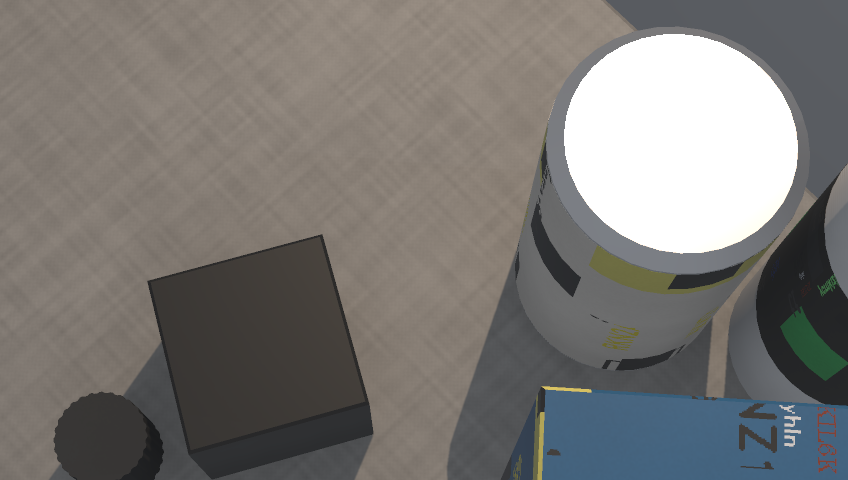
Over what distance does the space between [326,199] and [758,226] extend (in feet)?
0.57

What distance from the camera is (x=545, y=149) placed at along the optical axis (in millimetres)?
370

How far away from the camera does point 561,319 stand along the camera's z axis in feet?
1.43

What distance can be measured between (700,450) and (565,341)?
16.3 cm

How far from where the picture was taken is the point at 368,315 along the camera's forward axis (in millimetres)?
476

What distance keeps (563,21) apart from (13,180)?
0.19m

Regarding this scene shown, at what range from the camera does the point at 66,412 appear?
0.43m

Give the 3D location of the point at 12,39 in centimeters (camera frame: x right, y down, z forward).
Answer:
(-14.1, -6.9, 50.3)

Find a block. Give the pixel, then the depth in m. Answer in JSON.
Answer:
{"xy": [260, 357], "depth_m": 0.418}

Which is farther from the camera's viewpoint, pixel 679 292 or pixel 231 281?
pixel 231 281

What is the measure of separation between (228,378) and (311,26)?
0.14 m

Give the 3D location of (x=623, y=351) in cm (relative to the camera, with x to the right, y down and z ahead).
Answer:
(6.0, 3.3, 44.1)

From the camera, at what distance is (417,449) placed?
1.520 feet

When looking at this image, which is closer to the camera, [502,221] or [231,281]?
[231,281]

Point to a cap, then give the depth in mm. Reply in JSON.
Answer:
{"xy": [107, 440], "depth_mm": 432}

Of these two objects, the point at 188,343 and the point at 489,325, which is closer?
the point at 188,343

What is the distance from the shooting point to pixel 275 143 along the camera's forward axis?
0.49 m

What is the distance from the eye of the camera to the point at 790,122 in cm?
36.6

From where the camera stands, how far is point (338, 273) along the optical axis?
0.48 metres
